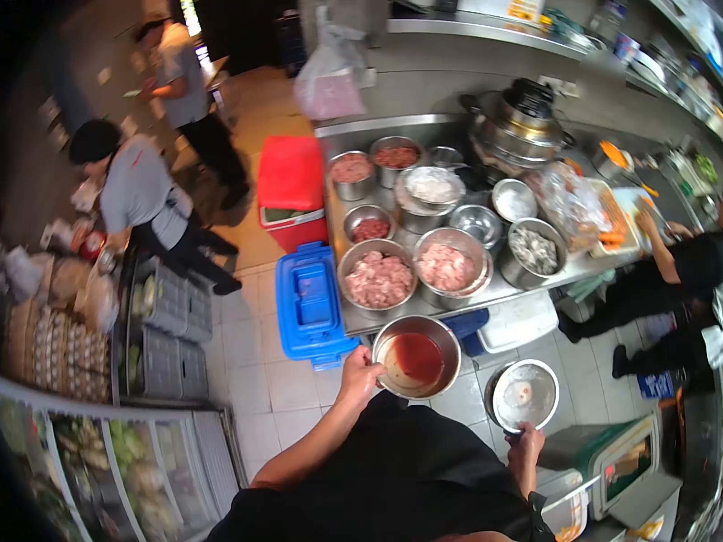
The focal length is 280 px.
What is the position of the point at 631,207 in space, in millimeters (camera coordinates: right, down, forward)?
(1501, -380, 970)

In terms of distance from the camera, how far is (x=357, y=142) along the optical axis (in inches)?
41.29

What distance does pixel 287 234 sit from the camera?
1202mm

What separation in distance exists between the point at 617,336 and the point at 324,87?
2645 mm

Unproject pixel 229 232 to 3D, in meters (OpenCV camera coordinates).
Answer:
(-1.025, -0.291, 1.951)

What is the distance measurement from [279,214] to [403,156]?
22.31 inches

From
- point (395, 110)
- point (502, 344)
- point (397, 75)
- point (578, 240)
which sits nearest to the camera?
point (578, 240)

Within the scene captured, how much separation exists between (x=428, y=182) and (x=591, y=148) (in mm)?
1076

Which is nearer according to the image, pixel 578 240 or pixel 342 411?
pixel 342 411

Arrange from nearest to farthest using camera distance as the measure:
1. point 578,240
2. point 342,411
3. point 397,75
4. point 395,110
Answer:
1. point 342,411
2. point 578,240
3. point 397,75
4. point 395,110

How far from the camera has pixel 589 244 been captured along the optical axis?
70.6 centimetres

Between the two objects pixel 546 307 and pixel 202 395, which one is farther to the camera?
pixel 202 395

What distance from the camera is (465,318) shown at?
100.5cm

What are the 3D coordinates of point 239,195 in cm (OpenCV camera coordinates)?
(-102.2, -61.6, 208.6)

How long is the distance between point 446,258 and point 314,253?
0.649m

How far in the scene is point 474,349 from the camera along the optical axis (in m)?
1.532

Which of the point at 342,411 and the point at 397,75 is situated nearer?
the point at 342,411

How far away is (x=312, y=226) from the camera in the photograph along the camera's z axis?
114.5 cm

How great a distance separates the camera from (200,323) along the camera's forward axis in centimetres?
160.5

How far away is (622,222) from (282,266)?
4.992ft

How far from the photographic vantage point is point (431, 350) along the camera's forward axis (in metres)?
0.617

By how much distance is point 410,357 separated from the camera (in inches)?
24.30

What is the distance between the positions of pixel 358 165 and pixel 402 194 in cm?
23.6
